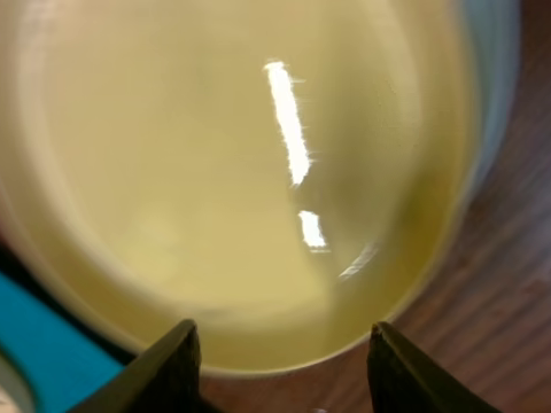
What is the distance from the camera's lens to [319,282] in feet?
0.568

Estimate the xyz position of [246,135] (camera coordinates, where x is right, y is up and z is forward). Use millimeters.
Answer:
(-12, 29, 153)

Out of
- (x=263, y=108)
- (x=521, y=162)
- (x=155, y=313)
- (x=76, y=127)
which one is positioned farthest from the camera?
(x=155, y=313)

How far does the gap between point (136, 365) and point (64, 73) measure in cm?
15.4

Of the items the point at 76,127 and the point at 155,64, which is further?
the point at 76,127

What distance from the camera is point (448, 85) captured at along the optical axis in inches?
4.72

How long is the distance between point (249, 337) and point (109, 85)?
0.141 metres

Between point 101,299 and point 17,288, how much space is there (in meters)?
0.081

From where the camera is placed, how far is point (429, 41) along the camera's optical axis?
4.58 inches

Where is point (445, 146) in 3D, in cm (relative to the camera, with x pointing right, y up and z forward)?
(5.9, 2.1, 12.8)

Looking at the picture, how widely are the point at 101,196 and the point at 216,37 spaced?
0.356 ft

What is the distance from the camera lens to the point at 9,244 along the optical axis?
10.07 inches

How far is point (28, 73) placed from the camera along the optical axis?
0.182 metres

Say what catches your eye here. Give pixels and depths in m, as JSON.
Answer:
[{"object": "plate", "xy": [218, 172], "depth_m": 0.166}]

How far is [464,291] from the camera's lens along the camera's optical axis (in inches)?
5.93

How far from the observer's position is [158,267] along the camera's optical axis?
8.09 inches

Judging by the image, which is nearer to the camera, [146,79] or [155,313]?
[146,79]

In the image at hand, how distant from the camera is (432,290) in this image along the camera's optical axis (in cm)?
15.6
